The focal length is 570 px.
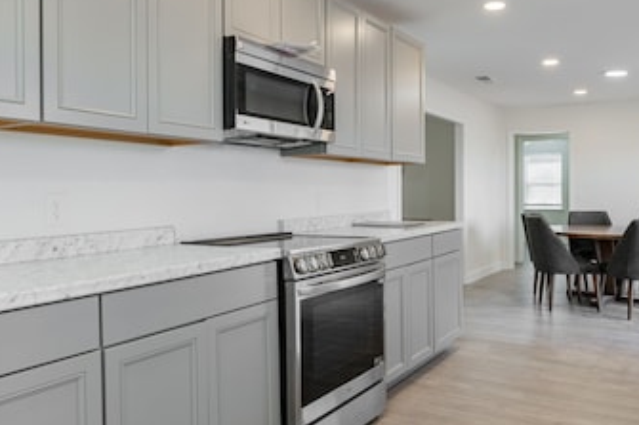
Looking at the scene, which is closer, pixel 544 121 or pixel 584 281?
pixel 584 281

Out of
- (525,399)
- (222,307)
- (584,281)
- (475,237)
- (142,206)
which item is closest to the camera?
(222,307)

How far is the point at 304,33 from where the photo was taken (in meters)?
3.00

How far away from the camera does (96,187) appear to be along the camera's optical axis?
2416mm

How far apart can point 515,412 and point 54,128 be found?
8.30 feet

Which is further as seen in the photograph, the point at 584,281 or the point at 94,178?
the point at 584,281

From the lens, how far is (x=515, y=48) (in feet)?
15.3

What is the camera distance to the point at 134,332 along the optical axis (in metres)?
1.80

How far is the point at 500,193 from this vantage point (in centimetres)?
797

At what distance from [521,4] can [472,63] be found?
1.71 metres

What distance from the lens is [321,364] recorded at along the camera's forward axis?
2.54 meters

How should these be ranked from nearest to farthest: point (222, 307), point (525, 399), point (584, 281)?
point (222, 307)
point (525, 399)
point (584, 281)

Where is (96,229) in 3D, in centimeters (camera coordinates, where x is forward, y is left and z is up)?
(241, 88, -7)

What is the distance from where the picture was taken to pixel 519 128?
26.1 ft

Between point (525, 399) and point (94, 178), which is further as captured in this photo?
point (525, 399)

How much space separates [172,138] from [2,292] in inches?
41.8

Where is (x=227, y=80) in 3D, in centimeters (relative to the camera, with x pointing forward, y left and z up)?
(255, 39, 58)

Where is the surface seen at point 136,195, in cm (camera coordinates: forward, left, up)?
(258, 78, 8)

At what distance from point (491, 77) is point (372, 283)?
378 centimetres

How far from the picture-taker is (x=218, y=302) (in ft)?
6.88

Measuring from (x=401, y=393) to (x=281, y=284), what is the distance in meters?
1.34

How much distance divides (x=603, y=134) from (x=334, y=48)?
5485 mm

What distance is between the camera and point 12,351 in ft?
4.93
